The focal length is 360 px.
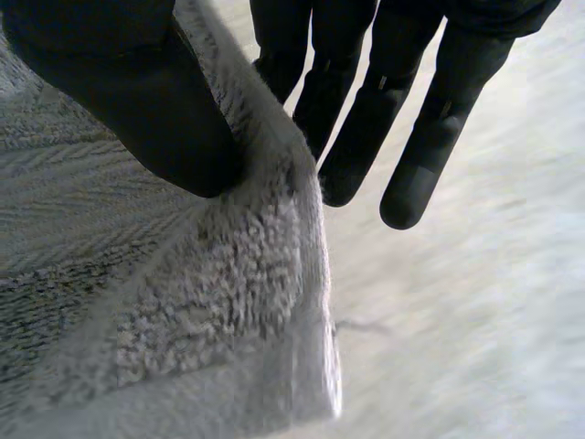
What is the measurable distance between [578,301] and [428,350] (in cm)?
14.6

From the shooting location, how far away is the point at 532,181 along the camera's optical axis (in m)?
0.337

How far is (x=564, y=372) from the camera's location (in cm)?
31.8

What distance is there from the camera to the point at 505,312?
0.322m

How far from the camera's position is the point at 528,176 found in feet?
1.109

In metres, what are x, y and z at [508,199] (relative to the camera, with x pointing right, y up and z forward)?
(0.205, 0.016, 0.335)

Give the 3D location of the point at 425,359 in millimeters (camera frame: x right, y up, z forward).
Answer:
(120, -126, 316)

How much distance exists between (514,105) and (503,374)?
0.251 m

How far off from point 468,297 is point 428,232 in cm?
6.8

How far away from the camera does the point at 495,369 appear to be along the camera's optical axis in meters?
0.316

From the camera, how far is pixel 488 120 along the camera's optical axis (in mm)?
343

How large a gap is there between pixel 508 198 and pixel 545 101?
10.5cm

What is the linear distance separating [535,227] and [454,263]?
8.5 centimetres

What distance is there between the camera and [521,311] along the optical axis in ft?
1.058

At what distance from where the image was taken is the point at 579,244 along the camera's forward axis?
330mm

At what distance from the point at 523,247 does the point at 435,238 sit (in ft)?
0.272

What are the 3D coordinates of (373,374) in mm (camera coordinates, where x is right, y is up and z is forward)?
(74, -138, 313)

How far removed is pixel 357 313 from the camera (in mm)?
319
